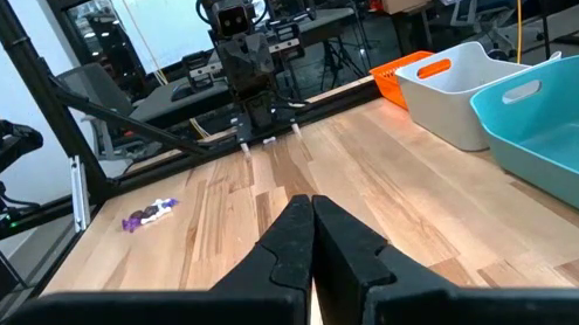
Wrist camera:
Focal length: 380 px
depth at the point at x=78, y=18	3.31 m.
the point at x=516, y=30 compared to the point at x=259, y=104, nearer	The point at x=259, y=104.
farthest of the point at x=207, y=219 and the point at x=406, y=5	The point at x=406, y=5.
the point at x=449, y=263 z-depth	0.32 m.
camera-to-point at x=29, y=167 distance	3.04 m.
